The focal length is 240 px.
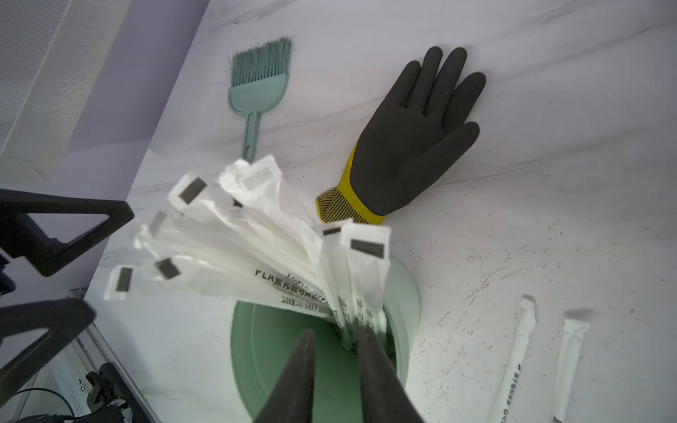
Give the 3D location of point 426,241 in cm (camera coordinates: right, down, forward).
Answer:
(10.0, 3.5, 25.8)

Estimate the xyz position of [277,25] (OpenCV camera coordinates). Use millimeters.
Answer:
(-98, -293, 411)

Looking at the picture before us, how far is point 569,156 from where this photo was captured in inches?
8.81

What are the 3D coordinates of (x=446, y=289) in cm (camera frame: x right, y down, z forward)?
(11.4, 7.9, 24.3)

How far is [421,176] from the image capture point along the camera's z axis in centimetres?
24.5

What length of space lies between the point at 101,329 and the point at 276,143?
473mm

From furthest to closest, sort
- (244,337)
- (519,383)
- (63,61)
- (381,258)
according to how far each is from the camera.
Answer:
1. (63,61)
2. (519,383)
3. (244,337)
4. (381,258)

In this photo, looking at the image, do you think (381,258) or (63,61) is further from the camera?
(63,61)

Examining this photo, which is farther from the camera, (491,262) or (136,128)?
(136,128)

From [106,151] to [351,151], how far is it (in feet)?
1.635

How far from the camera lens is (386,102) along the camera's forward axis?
286 mm

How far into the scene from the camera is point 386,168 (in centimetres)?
27.2

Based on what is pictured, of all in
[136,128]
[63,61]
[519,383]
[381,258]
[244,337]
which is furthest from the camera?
[136,128]

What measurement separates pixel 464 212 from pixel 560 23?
0.684ft

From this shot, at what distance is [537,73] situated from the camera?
0.246m

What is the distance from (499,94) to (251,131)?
0.336m

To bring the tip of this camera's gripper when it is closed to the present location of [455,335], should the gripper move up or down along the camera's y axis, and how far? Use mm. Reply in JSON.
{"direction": "down", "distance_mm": 67}

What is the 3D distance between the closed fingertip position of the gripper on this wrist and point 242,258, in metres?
0.053

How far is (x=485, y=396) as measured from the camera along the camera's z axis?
21.5 cm

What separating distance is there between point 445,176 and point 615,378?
0.202 metres

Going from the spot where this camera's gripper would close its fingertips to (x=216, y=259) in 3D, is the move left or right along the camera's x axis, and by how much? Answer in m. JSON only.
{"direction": "left", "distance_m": 0.052}

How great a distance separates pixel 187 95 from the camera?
0.476 meters

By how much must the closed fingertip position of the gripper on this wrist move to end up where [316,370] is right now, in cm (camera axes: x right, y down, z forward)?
(-1.3, 6.0, 7.6)

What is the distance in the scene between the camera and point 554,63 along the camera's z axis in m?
0.242

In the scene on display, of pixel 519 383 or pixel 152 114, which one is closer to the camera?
pixel 519 383

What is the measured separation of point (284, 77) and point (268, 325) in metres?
0.338

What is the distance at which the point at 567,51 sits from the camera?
0.239m
